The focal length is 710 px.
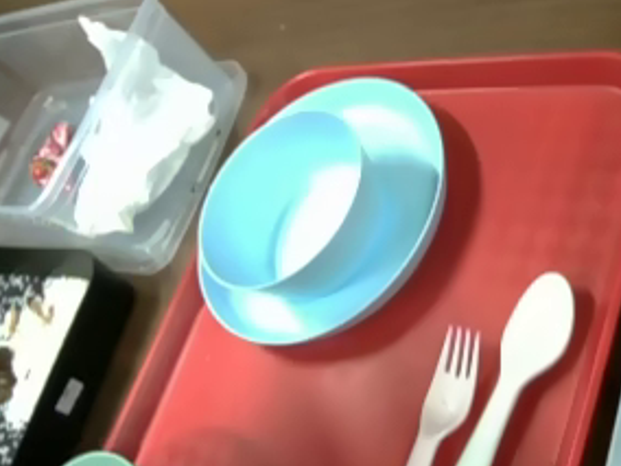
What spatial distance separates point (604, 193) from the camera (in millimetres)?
345

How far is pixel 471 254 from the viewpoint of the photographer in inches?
14.95

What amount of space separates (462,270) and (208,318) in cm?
18.7

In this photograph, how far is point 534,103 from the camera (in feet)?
1.314

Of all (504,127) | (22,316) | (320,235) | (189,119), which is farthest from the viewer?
(22,316)

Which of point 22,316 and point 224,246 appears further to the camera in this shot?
point 22,316

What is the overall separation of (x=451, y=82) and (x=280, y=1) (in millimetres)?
234

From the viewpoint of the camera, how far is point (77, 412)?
1.684ft

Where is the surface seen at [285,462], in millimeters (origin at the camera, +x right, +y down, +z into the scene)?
(-13, 127, 394)

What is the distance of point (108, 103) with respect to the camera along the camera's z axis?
0.527 m

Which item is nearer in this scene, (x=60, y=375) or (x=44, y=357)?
(x=60, y=375)

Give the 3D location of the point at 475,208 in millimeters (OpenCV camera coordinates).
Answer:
(94, -14, 392)

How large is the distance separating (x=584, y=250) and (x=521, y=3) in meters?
0.192

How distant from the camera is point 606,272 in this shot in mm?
324

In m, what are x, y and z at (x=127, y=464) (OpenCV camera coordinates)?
(-0.097, 0.127, 0.404)

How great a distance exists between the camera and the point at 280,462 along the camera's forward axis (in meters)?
0.396

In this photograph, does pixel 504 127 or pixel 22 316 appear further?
pixel 22 316

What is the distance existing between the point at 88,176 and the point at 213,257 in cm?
15.5

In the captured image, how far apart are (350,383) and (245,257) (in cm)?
12.0

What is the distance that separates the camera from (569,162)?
36.7cm

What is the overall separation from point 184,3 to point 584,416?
57.6 cm

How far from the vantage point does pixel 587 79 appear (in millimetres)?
379

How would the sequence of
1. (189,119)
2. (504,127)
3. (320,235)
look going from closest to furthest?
(504,127)
(320,235)
(189,119)
